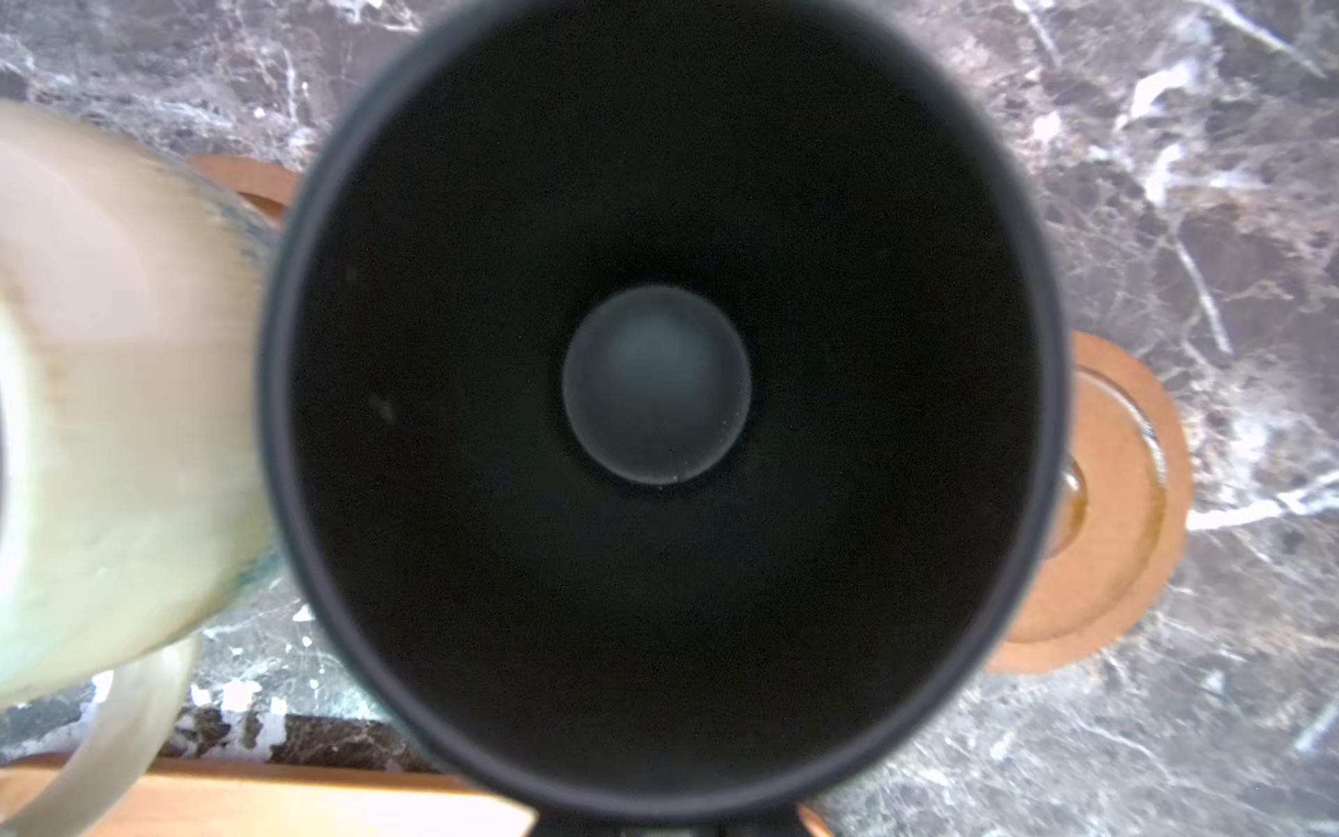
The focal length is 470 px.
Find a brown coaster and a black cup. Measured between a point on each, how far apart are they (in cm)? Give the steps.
Brown coaster: pixel (1118, 536), depth ≈ 16.0 cm
Black cup: pixel (657, 480), depth ≈ 14.7 cm
Offset in the image plane ≈ 15.8 cm
Depth offset = 16.0 - 14.7 = 1.3 cm
Total distance = sqrt(offset in the image plane^2 + depth offset^2) = sqrt(15.8^2 + 1.3^2) = 15.9 cm
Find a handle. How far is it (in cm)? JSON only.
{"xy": [137, 716], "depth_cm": 11.1}
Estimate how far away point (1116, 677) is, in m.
0.175
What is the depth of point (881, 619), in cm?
6.6
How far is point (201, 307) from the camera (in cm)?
7.8
